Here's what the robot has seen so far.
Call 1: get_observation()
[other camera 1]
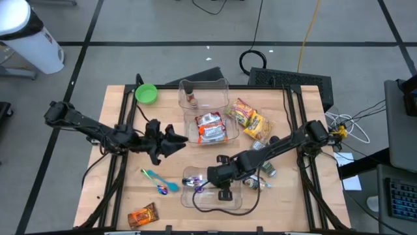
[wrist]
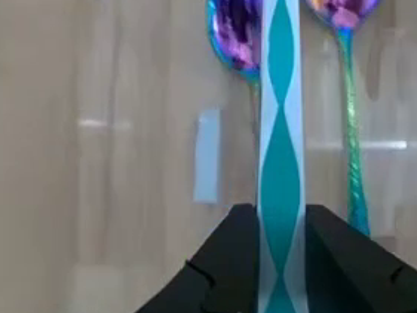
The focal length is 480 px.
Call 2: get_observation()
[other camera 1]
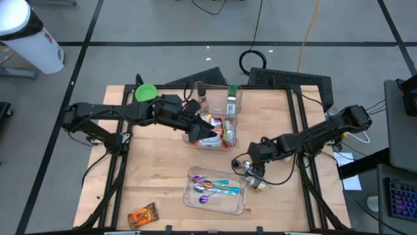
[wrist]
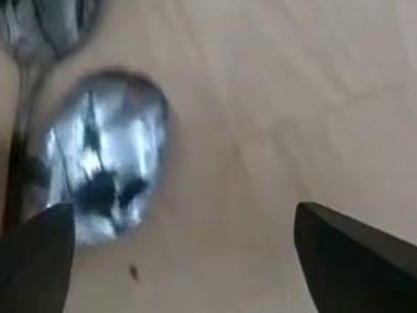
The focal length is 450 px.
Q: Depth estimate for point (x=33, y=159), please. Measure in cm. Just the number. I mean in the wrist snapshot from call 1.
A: 22.1
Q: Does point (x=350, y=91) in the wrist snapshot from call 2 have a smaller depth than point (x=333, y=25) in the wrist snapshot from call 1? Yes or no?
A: Yes
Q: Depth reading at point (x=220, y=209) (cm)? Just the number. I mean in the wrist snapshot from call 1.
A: 20.1
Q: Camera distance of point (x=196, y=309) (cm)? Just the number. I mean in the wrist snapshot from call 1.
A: 6.1
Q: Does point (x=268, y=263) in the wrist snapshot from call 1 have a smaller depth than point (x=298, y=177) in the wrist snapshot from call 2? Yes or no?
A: Yes
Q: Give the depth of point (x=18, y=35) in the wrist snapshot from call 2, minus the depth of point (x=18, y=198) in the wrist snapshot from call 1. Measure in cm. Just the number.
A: -9.4
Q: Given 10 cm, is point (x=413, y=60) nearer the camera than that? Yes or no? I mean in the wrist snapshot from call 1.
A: No
